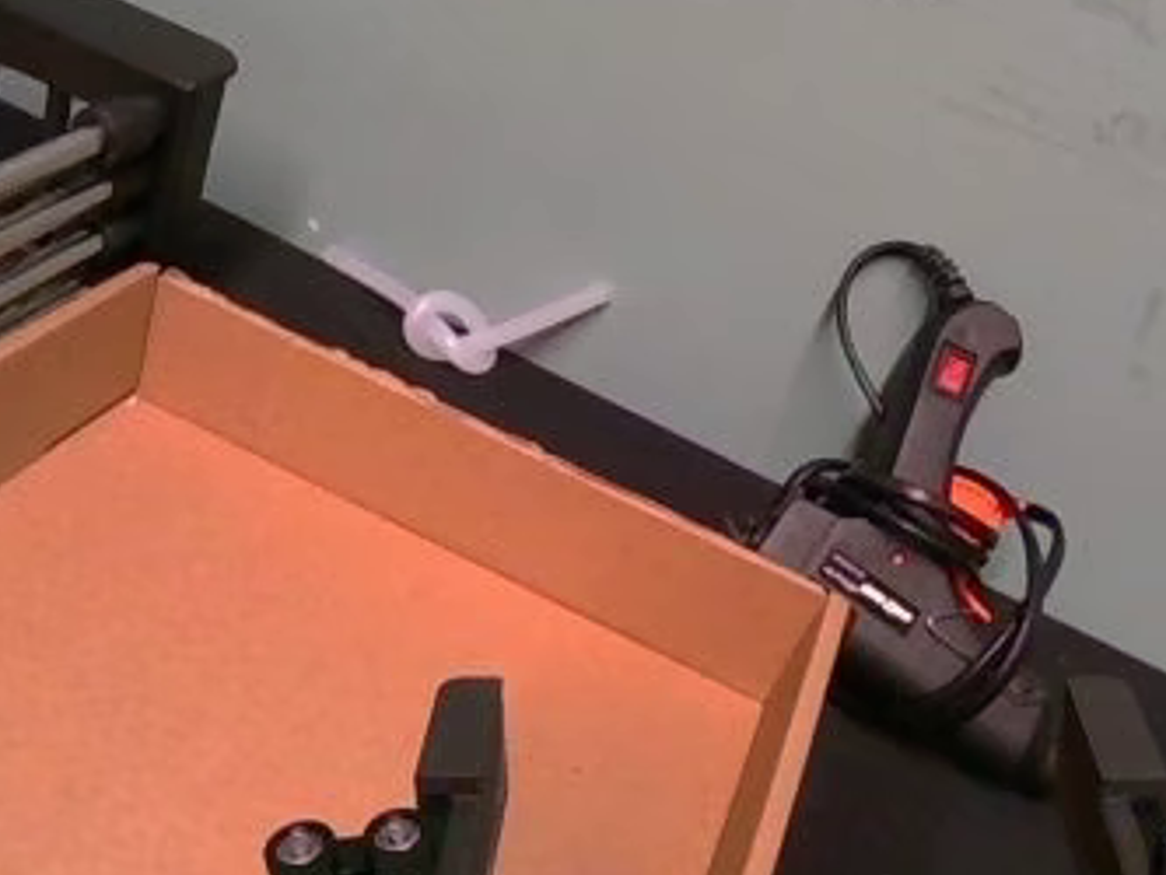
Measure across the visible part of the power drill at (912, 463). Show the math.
Actual span ~ 13.4 cm
Opposite edges: (903, 725), (920, 246)
Apparent span = sqrt((920 - 903)**2 + (725 - 246)**2) = 479 px
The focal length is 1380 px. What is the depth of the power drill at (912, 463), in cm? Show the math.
Distance from the camera = focal length * actual span / apparent span = 1380 * 13.4 / 479 = 38.6 cm
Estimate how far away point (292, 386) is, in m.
0.357
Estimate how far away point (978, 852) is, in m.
0.337
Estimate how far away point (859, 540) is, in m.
0.360
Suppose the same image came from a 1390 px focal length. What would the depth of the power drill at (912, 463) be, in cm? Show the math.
Distance from the camera = focal length * actual span / apparent span = 1390 * 13.4 / 479 = 38.9 cm
